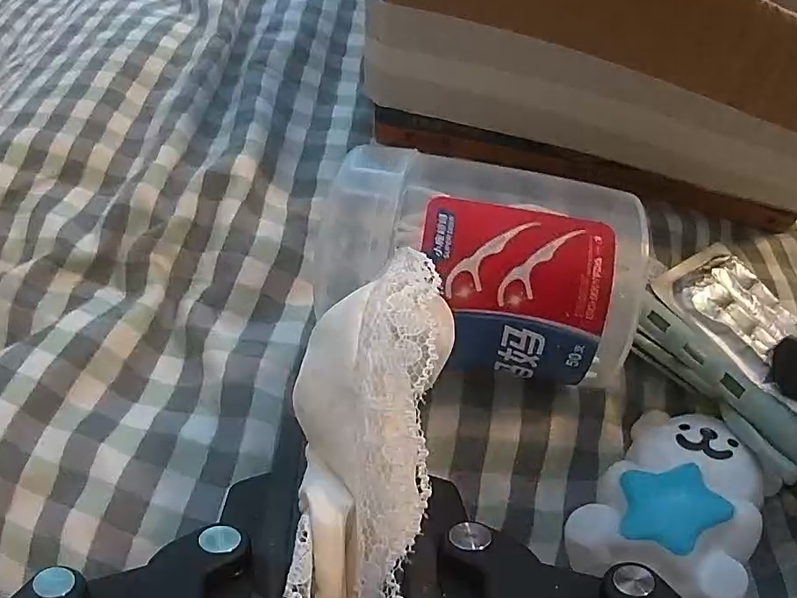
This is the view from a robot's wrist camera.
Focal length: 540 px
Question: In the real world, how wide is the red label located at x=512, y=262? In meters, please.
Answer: approximately 0.027 meters

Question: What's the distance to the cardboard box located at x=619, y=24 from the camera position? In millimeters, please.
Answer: approximately 139 millimeters

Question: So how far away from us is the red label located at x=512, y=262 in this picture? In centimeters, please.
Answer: approximately 12.6 centimeters

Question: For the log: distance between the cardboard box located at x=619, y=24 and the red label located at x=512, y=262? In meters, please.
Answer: approximately 0.093 meters

